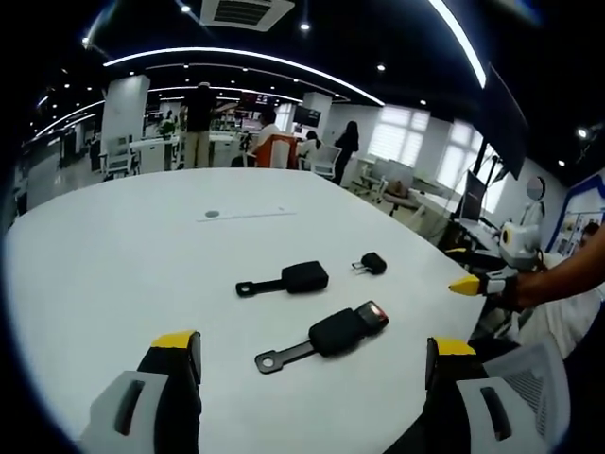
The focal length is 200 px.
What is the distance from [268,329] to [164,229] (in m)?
0.352

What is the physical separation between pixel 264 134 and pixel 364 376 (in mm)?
2692

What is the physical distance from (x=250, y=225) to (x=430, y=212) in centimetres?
222.0

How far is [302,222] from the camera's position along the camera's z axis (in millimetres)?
594

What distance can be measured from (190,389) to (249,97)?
4.517 metres

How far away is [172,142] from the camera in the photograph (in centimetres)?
204.1

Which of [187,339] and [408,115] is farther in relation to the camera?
[408,115]

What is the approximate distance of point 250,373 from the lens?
195 millimetres

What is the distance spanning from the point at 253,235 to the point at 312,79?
20.127ft

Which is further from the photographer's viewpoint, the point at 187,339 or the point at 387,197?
the point at 387,197

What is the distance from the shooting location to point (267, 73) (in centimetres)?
410.5

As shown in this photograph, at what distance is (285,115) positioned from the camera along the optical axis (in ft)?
19.312

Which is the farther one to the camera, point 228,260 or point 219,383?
point 228,260

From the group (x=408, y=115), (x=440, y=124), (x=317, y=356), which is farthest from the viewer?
(x=408, y=115)

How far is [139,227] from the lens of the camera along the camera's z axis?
0.358 meters

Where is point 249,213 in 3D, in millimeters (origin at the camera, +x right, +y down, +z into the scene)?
(-184, -88, 564)

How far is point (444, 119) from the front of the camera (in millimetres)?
3499

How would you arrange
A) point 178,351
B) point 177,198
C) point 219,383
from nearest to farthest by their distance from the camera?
1. point 178,351
2. point 219,383
3. point 177,198

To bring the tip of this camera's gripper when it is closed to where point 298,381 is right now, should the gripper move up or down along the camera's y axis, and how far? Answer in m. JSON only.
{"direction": "down", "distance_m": 0.107}

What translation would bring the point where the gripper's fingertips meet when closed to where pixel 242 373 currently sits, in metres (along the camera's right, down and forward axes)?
(-0.086, 0.094, 0.076)

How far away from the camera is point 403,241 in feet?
2.186

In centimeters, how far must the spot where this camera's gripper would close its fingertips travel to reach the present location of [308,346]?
15.2

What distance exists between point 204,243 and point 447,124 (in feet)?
18.261

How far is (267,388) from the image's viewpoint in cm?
18.4

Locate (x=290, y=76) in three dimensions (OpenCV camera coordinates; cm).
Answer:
(-60.5, -474.5, 422.3)

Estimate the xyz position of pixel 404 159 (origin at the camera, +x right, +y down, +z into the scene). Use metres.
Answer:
(2.448, -2.235, 4.621)

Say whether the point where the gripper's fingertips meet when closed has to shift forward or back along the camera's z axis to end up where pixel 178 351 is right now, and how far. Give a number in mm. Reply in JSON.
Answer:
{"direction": "back", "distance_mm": 45}
